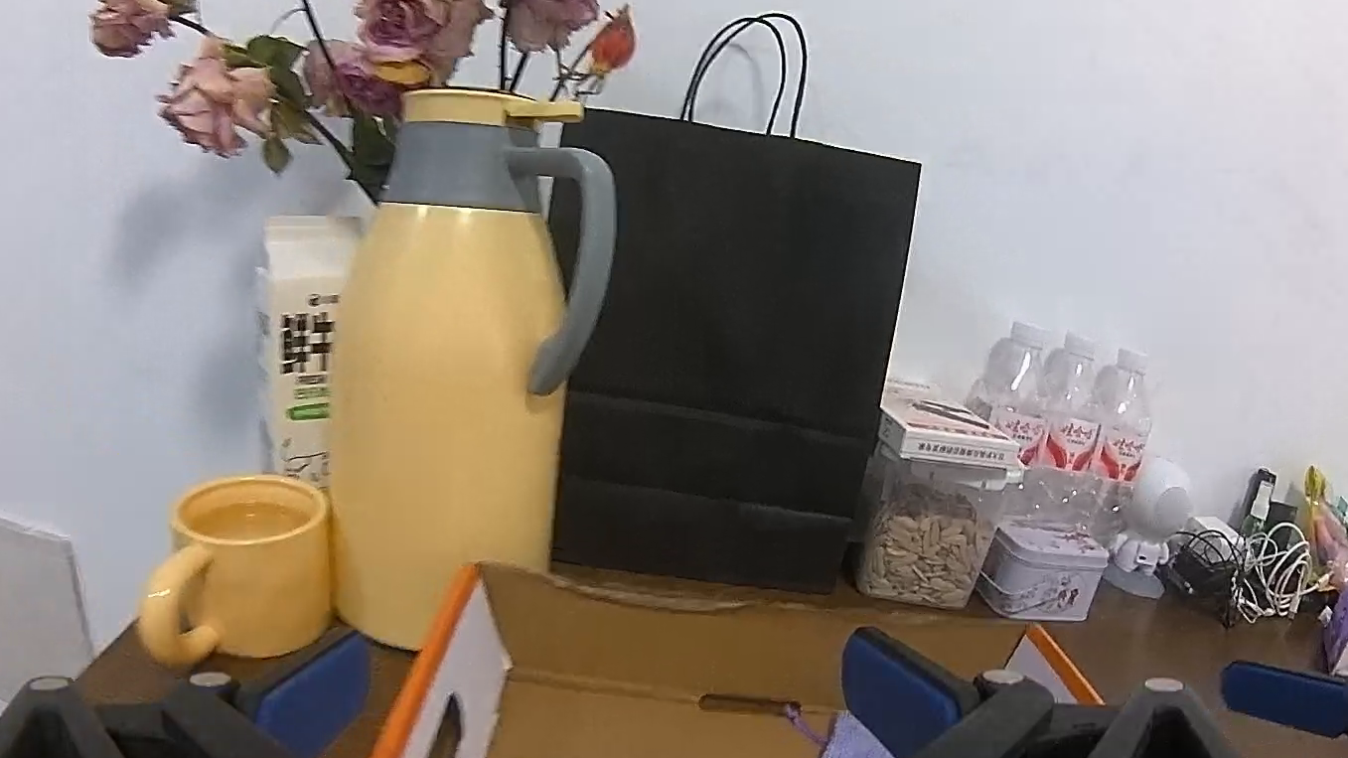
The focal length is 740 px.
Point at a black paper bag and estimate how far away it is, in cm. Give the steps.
Pixel: (724, 390)
Endpoints: (681, 575), (744, 132)
Size in the image = √((744 - 681)² + (575 - 132)²) = 447 px
Physical size ≈ 32.3 cm
Distance = focal length · physical size / size in the image = 740 · 32.3 / 447 = 53.5 cm
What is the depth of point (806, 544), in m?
0.536
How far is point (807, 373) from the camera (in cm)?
50.4
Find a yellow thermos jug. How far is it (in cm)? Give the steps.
Pixel: (460, 341)
Endpoints: (337, 343), (564, 391)
Size in the image = √((564 - 337)² + (391 - 343)²) = 232 px
Physical size ≈ 12.5 cm
Distance = focal length · physical size / size in the image = 740 · 12.5 / 232 = 39.9 cm
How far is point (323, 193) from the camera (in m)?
0.591
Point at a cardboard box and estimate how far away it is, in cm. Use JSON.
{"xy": [653, 690], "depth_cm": 40.0}
